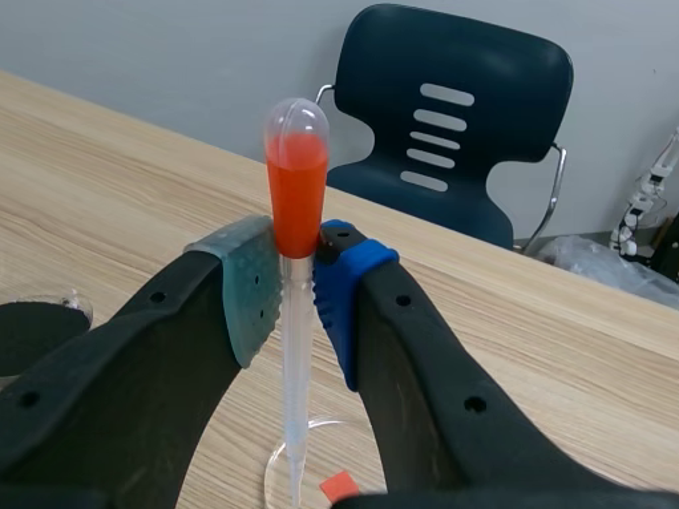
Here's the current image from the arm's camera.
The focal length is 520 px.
- Measure the spot at column 198, row 49 to the spot at column 530, row 64, straight line. [mm]
- 645mm
- distance camera the spot at column 536, row 17
[mm]
- 1146mm
- Under 860mm from the camera, the spot at column 553, row 350? (Y/N)
- Y
